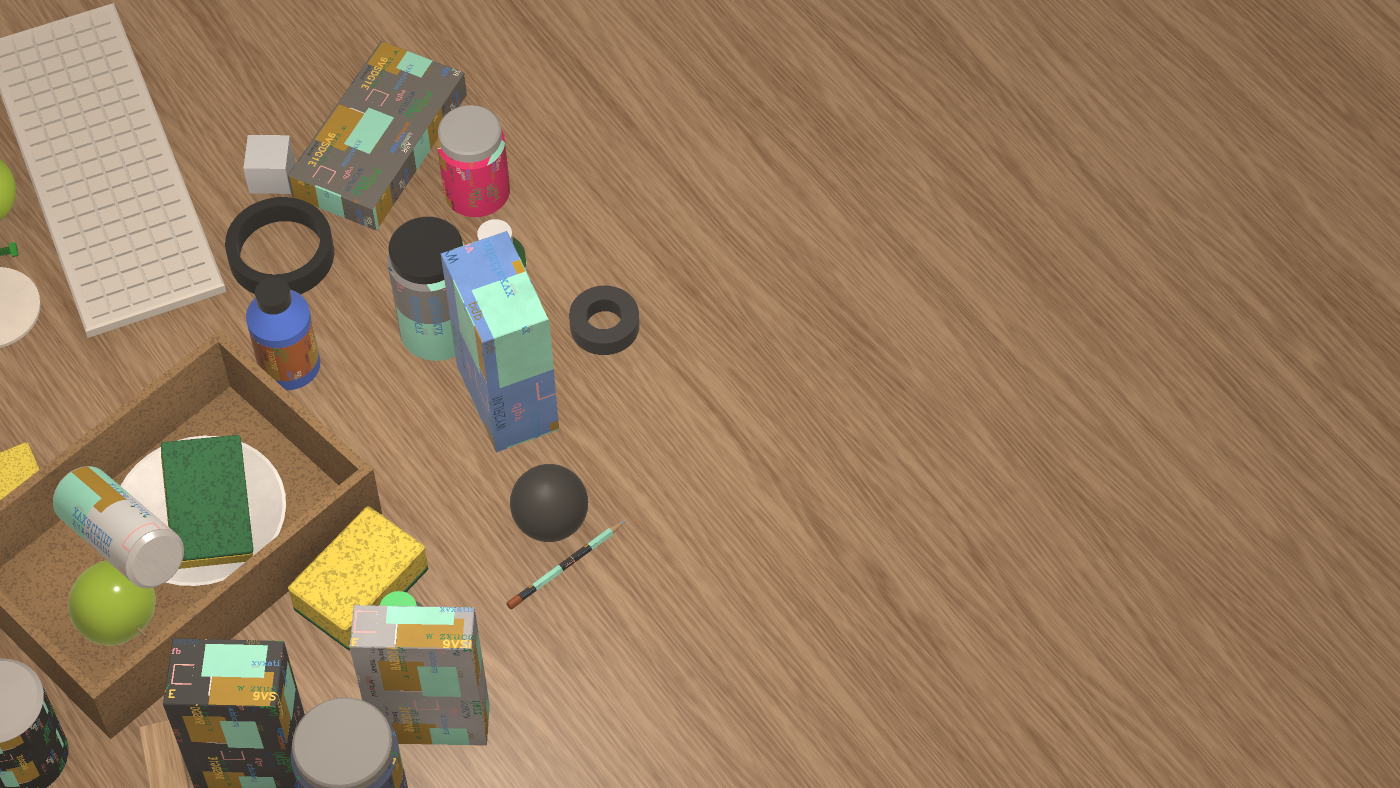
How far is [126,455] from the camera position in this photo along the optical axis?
245.4 centimetres

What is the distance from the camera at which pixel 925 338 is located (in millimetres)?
2538

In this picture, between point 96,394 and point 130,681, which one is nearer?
point 130,681

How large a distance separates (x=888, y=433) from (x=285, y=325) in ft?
1.746

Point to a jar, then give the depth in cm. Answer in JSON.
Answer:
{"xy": [473, 161], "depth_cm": 253.7}

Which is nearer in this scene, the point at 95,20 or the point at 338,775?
the point at 338,775

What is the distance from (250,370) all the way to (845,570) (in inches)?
21.18

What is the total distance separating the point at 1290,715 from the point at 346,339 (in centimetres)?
88.7

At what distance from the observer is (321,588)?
2361 millimetres

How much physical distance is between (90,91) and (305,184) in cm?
24.5

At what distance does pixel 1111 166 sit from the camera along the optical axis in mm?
2639

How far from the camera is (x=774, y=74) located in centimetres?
269.9

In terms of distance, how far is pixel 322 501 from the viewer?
236.5 cm

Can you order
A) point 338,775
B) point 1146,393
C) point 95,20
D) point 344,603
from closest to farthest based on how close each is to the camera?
point 338,775 → point 344,603 → point 1146,393 → point 95,20

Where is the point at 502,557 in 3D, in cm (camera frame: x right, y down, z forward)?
(-16.9, 14.0, 242.1)

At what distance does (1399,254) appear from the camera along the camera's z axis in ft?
8.477

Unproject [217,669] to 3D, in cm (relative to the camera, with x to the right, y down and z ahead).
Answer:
(-37.2, 21.3, 218.7)

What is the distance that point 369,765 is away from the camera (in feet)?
7.157
